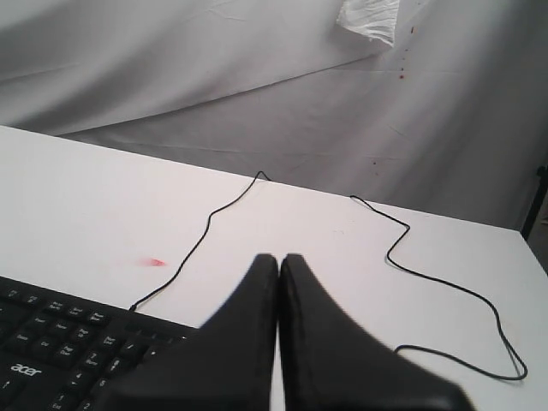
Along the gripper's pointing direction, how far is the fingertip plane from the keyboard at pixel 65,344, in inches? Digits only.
6.4
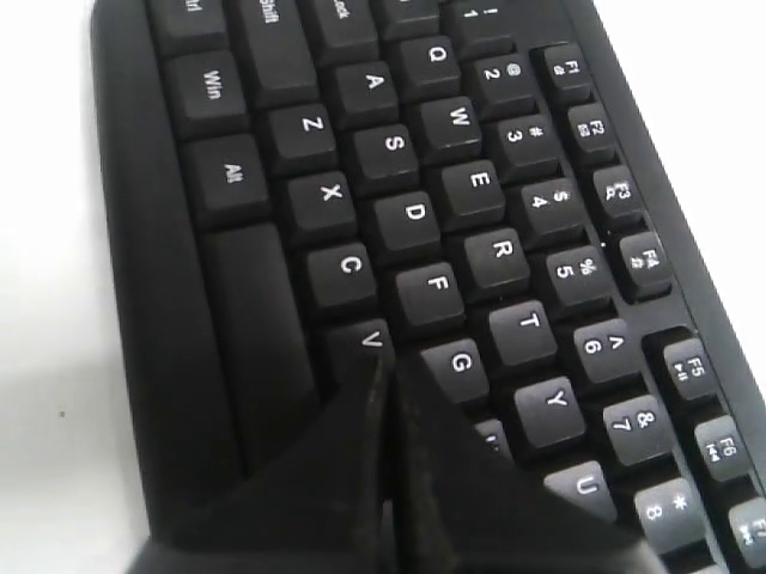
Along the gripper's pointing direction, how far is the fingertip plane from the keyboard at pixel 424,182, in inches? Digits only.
1.9
